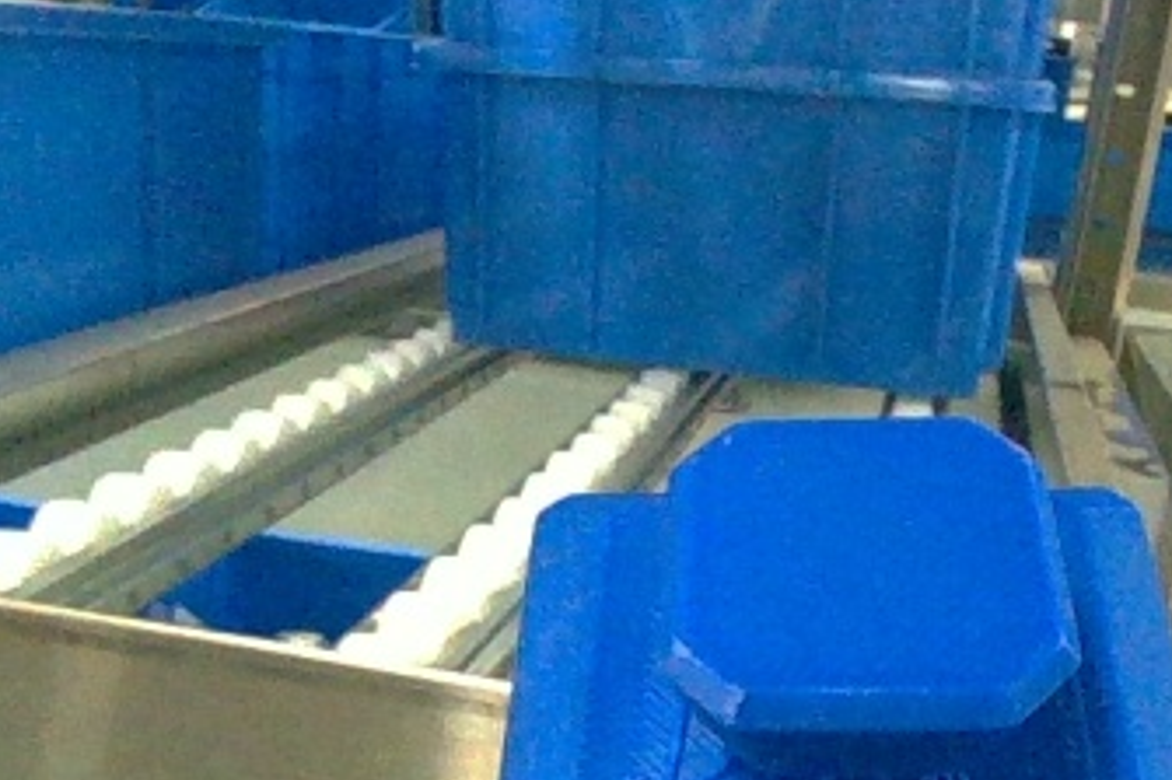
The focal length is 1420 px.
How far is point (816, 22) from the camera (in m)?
0.73
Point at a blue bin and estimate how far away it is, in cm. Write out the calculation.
Pixel: (750, 99)
Opposite edges: (447, 47), (1042, 64)
Size in the image = sqrt((1042 - 447)^2 + (64 - 47)^2) = 595 px
Physical size: about 32.0 cm
Depth = focal length * physical size / size in the image = 1420 * 32.0 / 595 = 76.4 cm
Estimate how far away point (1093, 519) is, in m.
0.09
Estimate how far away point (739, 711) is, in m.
0.07
